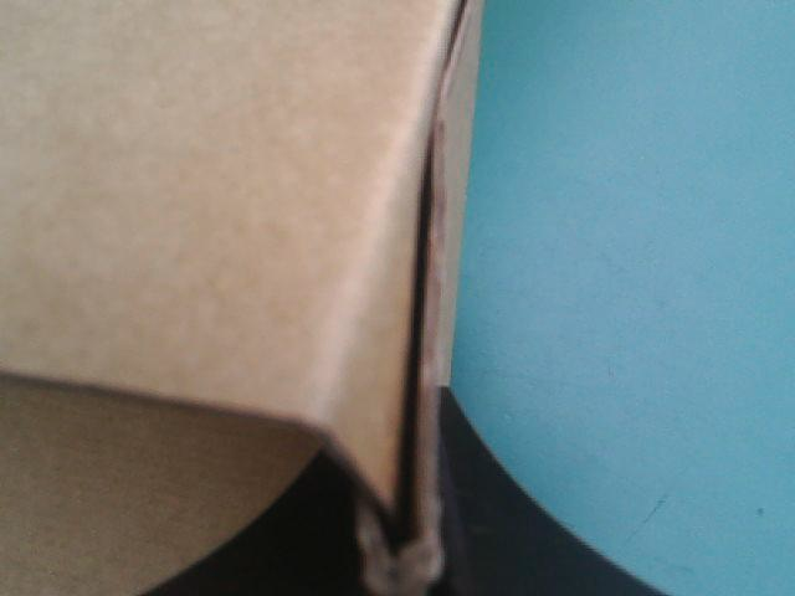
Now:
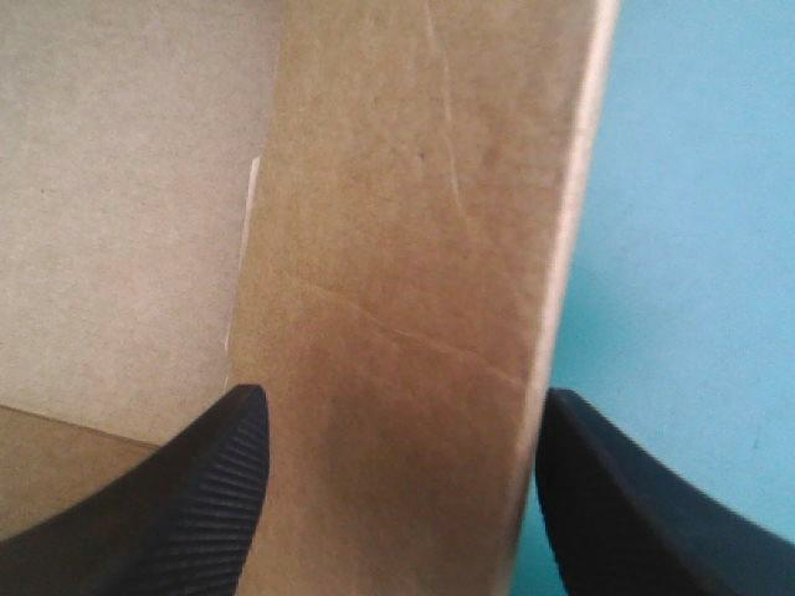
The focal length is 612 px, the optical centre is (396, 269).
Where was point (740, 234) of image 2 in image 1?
[564, 235]
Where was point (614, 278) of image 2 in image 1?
[490, 280]
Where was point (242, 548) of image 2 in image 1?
on the gripper
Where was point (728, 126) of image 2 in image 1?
[538, 172]
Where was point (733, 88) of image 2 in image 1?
[534, 151]
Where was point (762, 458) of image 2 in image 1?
[626, 388]
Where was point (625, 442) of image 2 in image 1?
on the gripper
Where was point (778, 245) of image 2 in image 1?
[590, 238]
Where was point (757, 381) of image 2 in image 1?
[605, 332]
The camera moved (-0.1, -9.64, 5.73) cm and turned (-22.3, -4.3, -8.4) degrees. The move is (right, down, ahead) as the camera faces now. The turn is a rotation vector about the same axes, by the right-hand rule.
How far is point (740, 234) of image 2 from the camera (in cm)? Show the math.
In image 1: (564, 235)
Lens distortion: small
With the camera's turn undone = (564, 235) rotated by (22.3, 4.3, 8.4) degrees = (657, 7)
Parallax in y = 7 − 234 = -227 px
Pixels from centre = 7 − 269 = -262 px
Depth = (focal length × move down − pixels from centre × move ahead) / parallax = (612 × (-9.64) − (-262) × 5.73) / (-227) = (-5899.68 − (-1501.26)) / (-227) = -4398.42 / (-227) = 19.4 cm
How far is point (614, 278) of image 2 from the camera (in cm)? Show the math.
In image 1: (490, 280)
Lens distortion: small
With the camera's turn undone = (490, 280) rotated by (22.3, 4.3, 8.4) degrees = (562, 49)
Parallax in y = 49 − 278 = -229 px
Pixels from centre = 49 − 269 = -220 px
Depth = (focal length × move down − pixels from centre × move ahead) / parallax = (612 × (-9.64) − (-220) × 5.73) / (-229) = (-5899.68 − (-1260.6)) / (-229) = -4639.08 / (-229) = 20.3 cm
